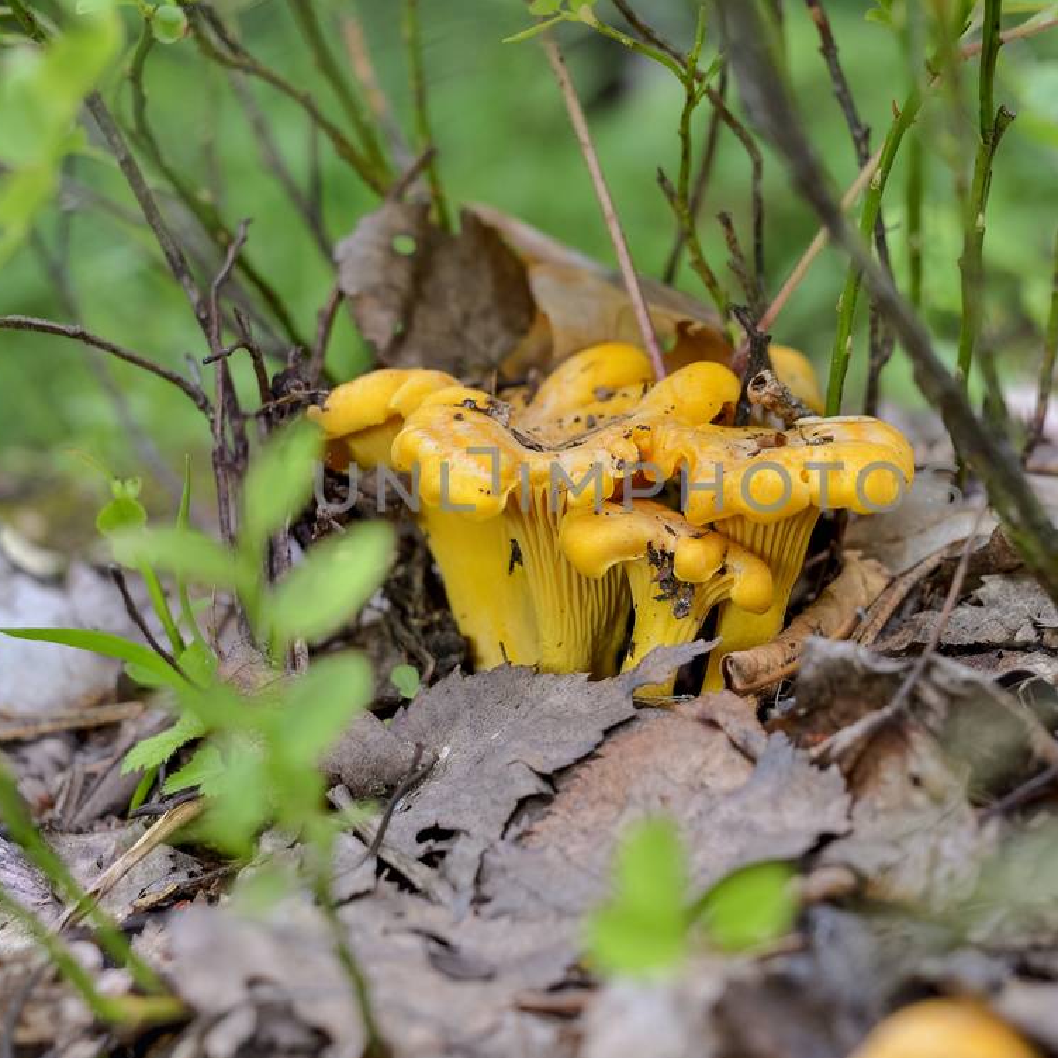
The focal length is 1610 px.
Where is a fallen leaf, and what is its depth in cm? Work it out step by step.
Location: (670, 787)
Endpoints: (486, 864), (832, 770)
Span in pixels = √((832 - 486)² + (864 - 770)²) = 359 px
True span ≈ 4.8 cm
Depth = focal length · true span / span in pixels = 1610 · 4.8 / 359 = 21.5 cm
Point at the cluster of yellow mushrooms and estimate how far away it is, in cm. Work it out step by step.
Location: (614, 501)
Endpoints: (329, 460), (888, 505)
Span in pixels = √((888 - 329)² + (505 - 460)²) = 561 px
True span ≈ 8.5 cm
Depth = focal length · true span / span in pixels = 1610 · 8.5 / 561 = 24.4 cm
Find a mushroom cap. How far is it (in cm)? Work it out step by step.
Location: (785, 467)
Endpoints: (650, 460), (913, 466)
Span in pixels = √((913 - 650)² + (466 - 460)²) = 263 px
True span ≈ 3.7 cm
Depth = focal length · true span / span in pixels = 1610 · 3.7 / 263 = 22.7 cm
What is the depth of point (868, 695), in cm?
21.9
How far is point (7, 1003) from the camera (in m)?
0.203
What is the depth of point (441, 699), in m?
0.255
